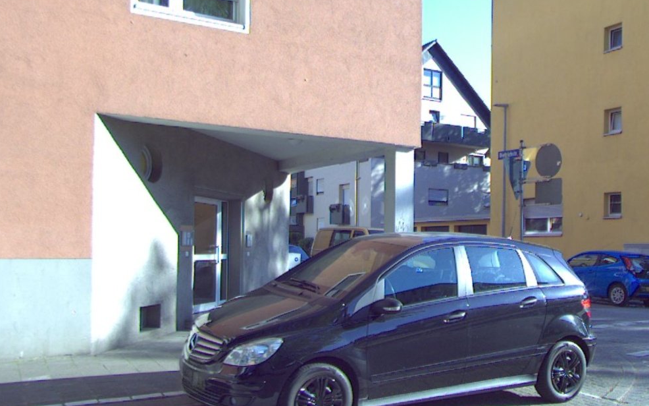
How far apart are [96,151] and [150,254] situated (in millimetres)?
1849

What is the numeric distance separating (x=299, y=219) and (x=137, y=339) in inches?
1592

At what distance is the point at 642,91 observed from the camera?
2121 cm

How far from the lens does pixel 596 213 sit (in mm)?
22549

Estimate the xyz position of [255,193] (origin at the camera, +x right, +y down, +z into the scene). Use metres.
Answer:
(-1.43, -0.18, 13.47)

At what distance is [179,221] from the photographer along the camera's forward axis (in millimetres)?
10496

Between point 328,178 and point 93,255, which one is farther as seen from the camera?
point 328,178

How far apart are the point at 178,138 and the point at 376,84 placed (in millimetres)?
3288

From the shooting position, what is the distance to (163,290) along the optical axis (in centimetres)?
1008

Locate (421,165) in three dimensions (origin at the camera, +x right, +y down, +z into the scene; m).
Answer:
(6.53, -2.44, 43.44)

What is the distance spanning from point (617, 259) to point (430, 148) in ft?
95.7

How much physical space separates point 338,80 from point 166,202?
10.6 ft

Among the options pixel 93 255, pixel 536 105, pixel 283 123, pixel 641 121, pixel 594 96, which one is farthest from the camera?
pixel 536 105

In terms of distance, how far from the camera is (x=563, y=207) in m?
23.9

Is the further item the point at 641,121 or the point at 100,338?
the point at 641,121

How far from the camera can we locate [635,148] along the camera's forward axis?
2131cm

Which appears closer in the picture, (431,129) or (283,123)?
(283,123)

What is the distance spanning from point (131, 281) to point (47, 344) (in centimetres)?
149

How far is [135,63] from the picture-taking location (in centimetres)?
876

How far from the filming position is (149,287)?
9669 millimetres

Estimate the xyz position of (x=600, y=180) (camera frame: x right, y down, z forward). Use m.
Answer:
(9.72, -0.75, 22.48)

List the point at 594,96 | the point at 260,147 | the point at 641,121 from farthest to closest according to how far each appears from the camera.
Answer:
the point at 594,96, the point at 641,121, the point at 260,147

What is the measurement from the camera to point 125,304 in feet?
29.9
